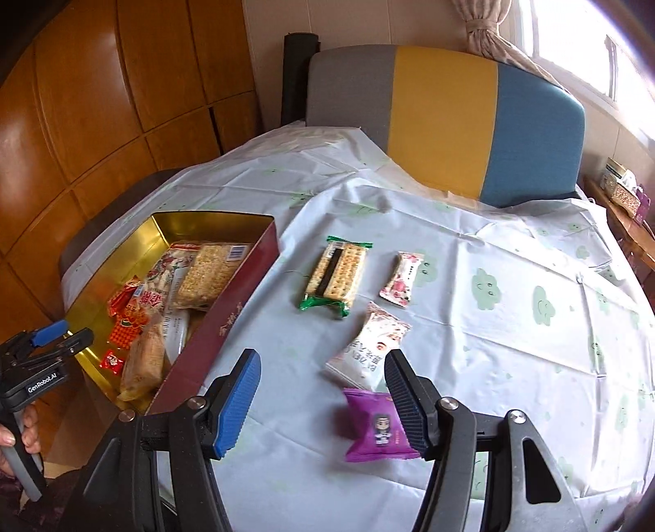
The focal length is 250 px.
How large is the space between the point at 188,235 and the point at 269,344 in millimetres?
273

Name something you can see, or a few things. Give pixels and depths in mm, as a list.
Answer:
- purple packet (377,426): 159 mm
- small pink packet (403,278): 270 mm
- cracker pack (338,274): 273 mm
- white-pink packet (367,348): 217 mm
- dark red outer wall (229,311): 238 mm

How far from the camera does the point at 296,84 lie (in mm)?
865

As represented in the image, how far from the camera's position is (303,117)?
38.00 inches

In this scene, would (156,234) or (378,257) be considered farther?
(156,234)

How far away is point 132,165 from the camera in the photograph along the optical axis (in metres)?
0.729

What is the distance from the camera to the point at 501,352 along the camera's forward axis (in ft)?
0.703

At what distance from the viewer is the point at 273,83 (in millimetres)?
1070

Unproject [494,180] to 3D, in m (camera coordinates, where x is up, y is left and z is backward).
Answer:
(0.367, -0.601, -0.666)

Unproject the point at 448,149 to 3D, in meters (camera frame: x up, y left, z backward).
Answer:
(0.473, -0.440, -0.698)

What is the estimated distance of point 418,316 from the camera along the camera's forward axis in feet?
0.832

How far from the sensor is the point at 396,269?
283 millimetres

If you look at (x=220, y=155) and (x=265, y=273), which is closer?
(x=265, y=273)

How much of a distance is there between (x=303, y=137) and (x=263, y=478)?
82.8cm

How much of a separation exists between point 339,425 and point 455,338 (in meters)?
0.147

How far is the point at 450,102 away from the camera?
0.595 meters

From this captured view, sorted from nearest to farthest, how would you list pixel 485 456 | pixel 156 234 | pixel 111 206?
1. pixel 485 456
2. pixel 156 234
3. pixel 111 206

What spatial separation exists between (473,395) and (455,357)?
1.73 inches
